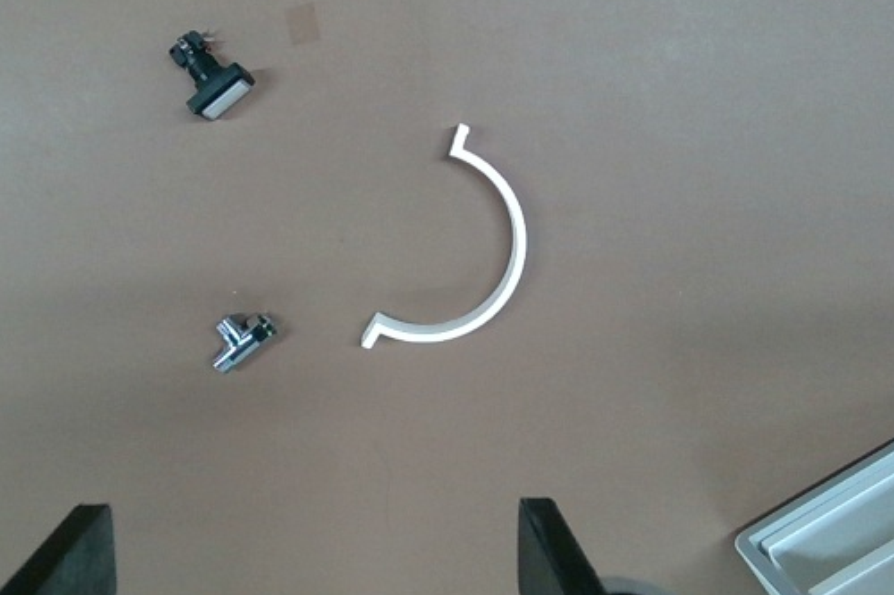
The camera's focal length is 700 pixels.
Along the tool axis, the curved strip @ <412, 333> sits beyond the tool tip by 395 mm.
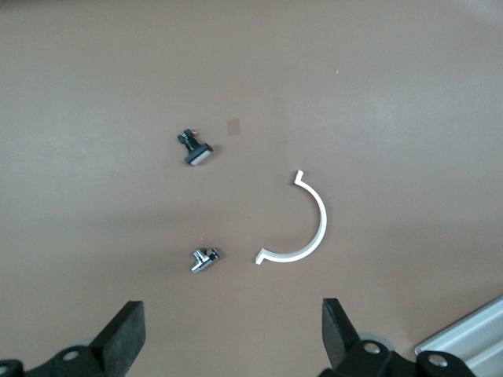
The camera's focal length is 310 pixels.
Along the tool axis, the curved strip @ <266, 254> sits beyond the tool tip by 408 mm.
